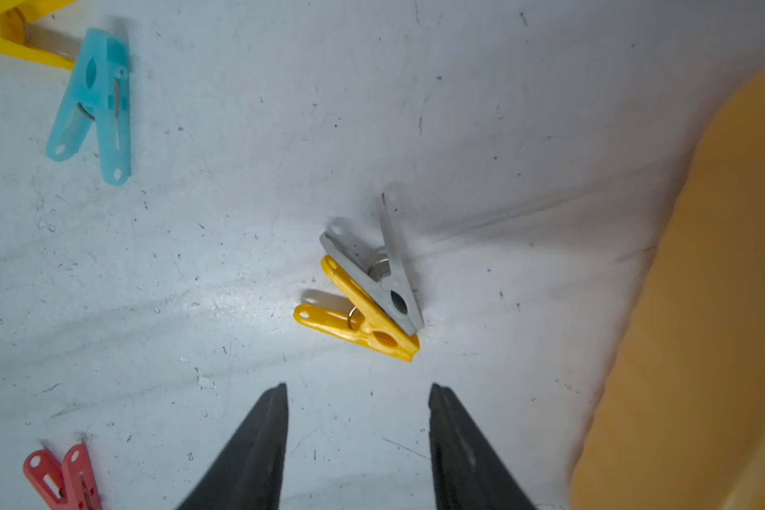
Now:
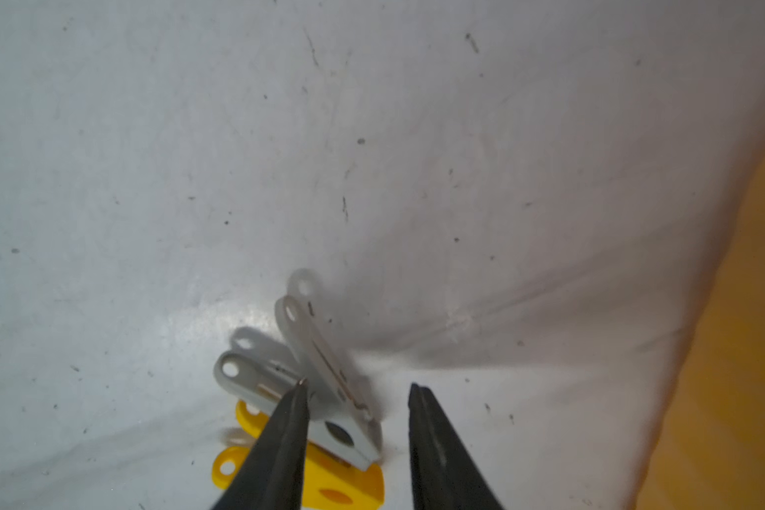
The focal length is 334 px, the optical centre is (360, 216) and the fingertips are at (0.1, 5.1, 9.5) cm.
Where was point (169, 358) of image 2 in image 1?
[273, 226]
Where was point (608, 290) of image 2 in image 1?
[598, 210]
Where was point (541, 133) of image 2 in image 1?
[562, 86]
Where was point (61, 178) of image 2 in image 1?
[226, 79]
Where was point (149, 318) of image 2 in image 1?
[265, 192]
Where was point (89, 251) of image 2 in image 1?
[233, 135]
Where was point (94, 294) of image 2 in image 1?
[229, 169]
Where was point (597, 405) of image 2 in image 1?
[582, 302]
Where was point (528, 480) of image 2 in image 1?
[523, 362]
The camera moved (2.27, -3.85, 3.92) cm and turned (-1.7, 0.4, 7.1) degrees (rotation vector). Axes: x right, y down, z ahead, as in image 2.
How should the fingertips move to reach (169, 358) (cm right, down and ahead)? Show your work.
Match in image 1: (273, 226)
Lens distortion: small
Without the rotation = (273, 226) rotated by (1.7, -0.4, -7.1) degrees = (272, 227)
Disparity in y = 227 - 358 = -131 px
Pixels from centre = 227 - 216 = 11 px
Depth = (focal length * move down - pixels from centre * move ahead) / disparity = (334 * (-3.85) - 11 * 3.92) / (-131) = (-1285.9 - 43.12) / (-131) = -1329.02 / (-131) = 10.1 cm
Right of the camera: about -5.7 cm
Down from the camera: about 4.1 cm
Offset = (right, down, depth) - fingertips = (-5.7, 4.1, 10.1) - (0.1, 5.1, 9.5) = (-5.8, -1.0, 0.6) cm
Between the fingers? no
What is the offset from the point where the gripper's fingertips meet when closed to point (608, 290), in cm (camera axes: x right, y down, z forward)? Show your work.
Match in image 1: (598, 210)
Lens distortion: small
Without the rotation = (598, 210) rotated by (1.7, -0.4, -7.1) degrees = (592, 171)
Disparity in y = 171 - 290 = -119 px
Pixels from centre = 171 - 216 = -45 px
Depth = (focal length * move down - pixels from centre * move ahead) / disparity = (334 * (-3.85) - (-45) * 3.92) / (-119) = (-1285.9 - (-176.4)) / (-119) = -1109.5 / (-119) = 9.3 cm
Right of the camera: about 6.9 cm
Down from the camera: about 1.9 cm
Offset = (right, down, depth) - fingertips = (6.9, 1.9, 9.3) - (0.1, 5.1, 9.5) = (6.8, -3.2, -0.2) cm
Between the fingers? no
